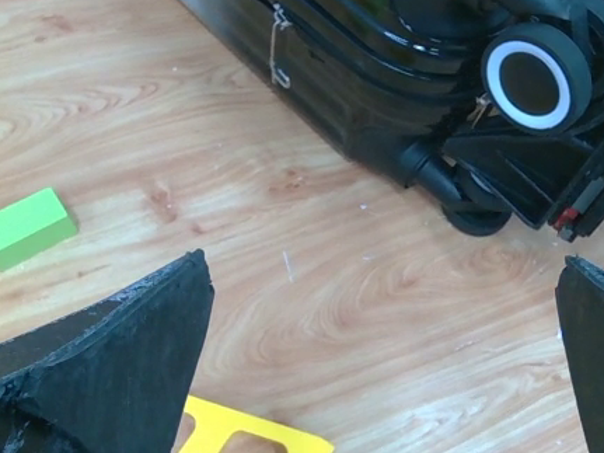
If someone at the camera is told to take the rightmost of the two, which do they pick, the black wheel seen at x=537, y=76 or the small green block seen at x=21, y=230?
the black wheel
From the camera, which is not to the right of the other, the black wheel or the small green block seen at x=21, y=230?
the small green block
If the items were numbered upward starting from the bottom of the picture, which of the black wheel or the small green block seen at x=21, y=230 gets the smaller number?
the small green block
